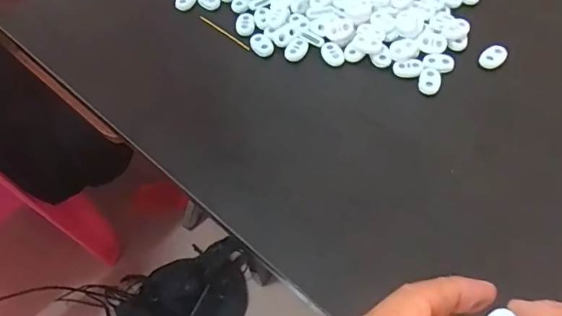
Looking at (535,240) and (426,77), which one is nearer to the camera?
(535,240)

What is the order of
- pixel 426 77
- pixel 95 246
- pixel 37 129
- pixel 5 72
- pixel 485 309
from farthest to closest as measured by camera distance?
pixel 95 246 > pixel 37 129 > pixel 5 72 > pixel 426 77 > pixel 485 309

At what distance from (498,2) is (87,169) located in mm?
786

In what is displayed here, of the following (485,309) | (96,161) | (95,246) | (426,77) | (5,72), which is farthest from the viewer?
(95,246)

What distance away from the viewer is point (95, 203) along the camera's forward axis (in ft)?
3.290

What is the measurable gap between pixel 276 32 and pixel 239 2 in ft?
0.161

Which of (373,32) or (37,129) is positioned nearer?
(373,32)

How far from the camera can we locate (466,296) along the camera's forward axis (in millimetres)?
227

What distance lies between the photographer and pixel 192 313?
39.61 inches

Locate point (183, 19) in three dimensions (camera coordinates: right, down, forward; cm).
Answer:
(-8.3, -11.8, 41.5)

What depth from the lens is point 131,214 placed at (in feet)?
3.514

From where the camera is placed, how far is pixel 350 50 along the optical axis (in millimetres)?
377

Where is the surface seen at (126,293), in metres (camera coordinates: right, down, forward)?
(-0.329, 0.289, 1.040)

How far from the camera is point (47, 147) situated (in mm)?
861

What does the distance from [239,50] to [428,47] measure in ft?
0.479

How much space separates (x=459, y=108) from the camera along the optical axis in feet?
1.159

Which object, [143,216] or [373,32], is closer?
[373,32]

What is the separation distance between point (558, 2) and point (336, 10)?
186mm

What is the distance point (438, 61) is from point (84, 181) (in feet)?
2.560

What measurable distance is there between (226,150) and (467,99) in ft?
0.594

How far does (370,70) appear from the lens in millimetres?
372

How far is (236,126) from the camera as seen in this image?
0.372 metres

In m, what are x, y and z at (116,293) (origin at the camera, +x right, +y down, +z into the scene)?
(-0.348, 0.288, 1.034)
